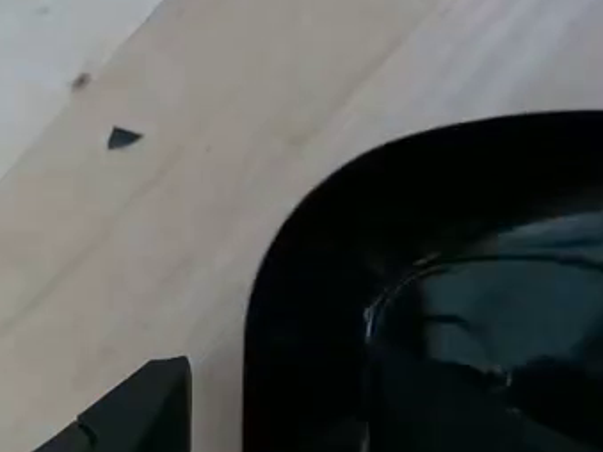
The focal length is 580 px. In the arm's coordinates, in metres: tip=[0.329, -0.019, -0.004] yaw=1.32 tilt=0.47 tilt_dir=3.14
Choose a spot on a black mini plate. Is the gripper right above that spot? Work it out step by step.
Black mini plate: pixel (534, 294)
Going straight down, the gripper lands at: (272, 362)
Offset right in the image ≈ 0.048 m
Offset up in the image ≈ 0.012 m
Image right, in the arm's axes = (cos(yaw), sin(yaw)) = (cos(1.32), sin(1.32)) = (0.248, 0.969)
Image up, in the arm's axes = (-sin(yaw), cos(yaw)) = (-0.969, 0.248)
Move = offset right · image right + offset up · image up = 0.048 · (0.248, 0.969) + 0.012 · (-0.969, 0.248) = (0.000, 0.049) m
Goal = tip + move = (0.329, -0.019) + (0.000, 0.049) = (0.329, 0.030) m
Length of the move = √(0.000² + 0.049²) = 0.049 m
Lined up (within 0.02 m)? 0.049 ≥ 0.02, so no
